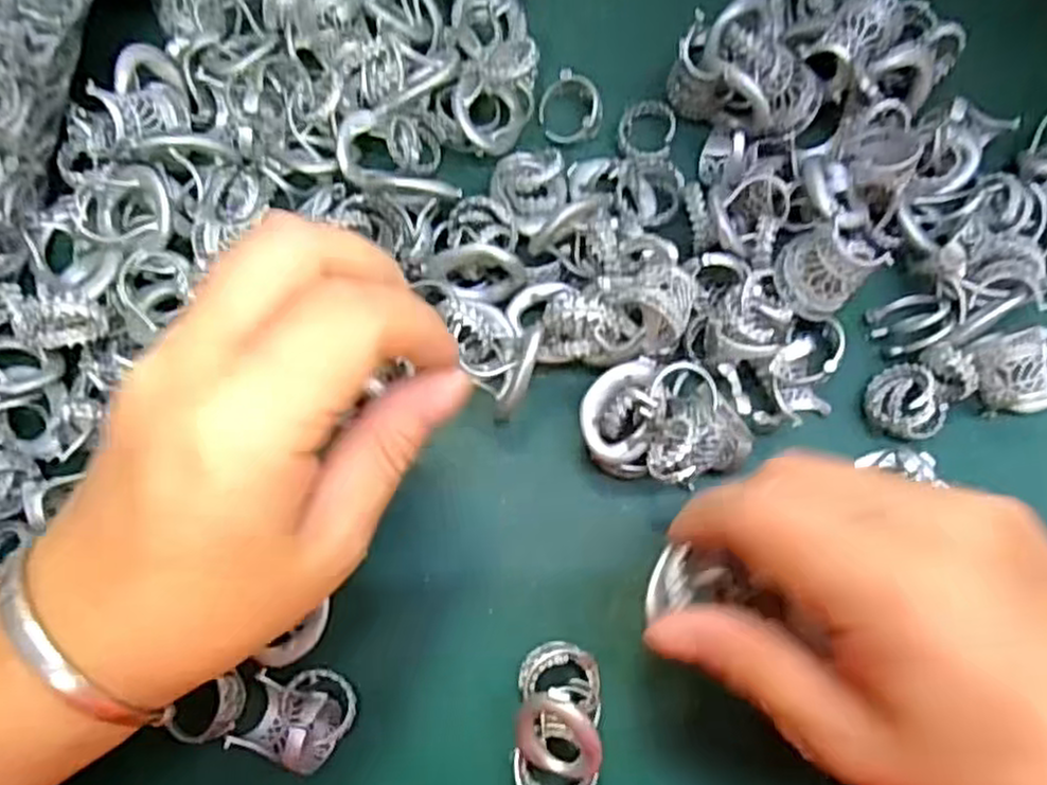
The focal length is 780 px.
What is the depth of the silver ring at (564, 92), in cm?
29.8
